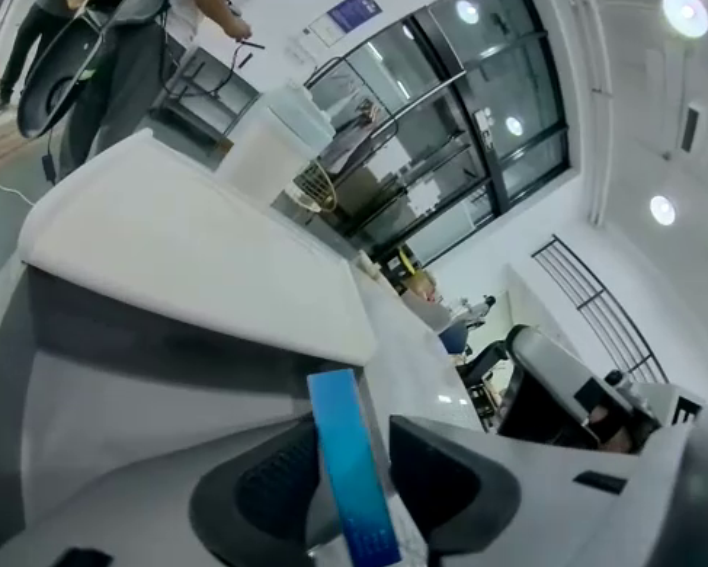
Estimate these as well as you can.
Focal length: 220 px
(1) Is pixel <442, 122> less than 5 metres out from the lens? Answer yes or no.
Solution: yes
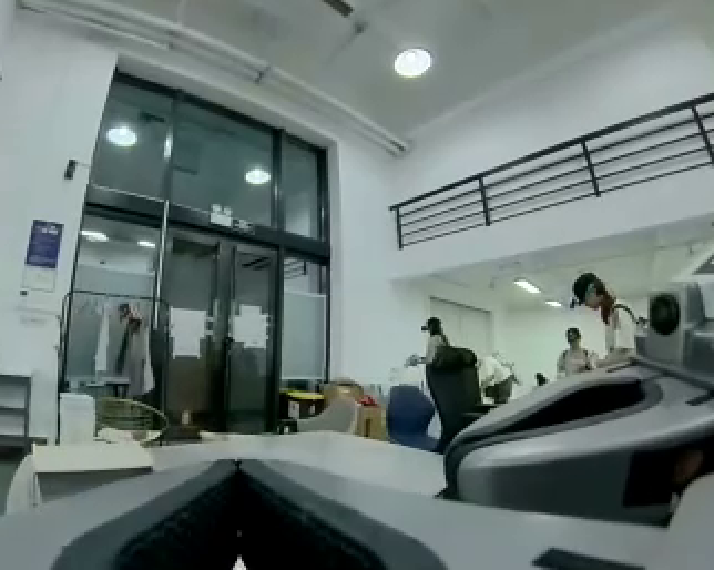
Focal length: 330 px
(2) Is the container at <89, 462> less than 0.28 metres out from the lens? Answer yes or no.
Solution: no
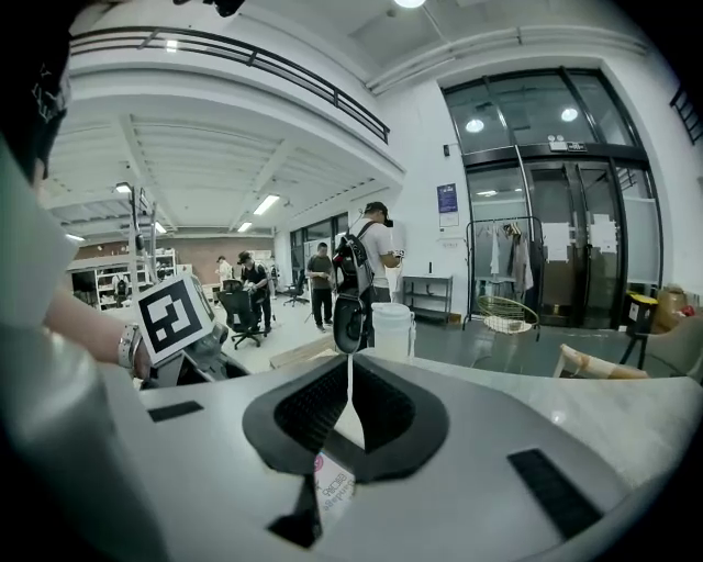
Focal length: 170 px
(3) Is pixel <214, 190> less than 4.7 metres out from the lens? Answer yes or no.
Solution: yes
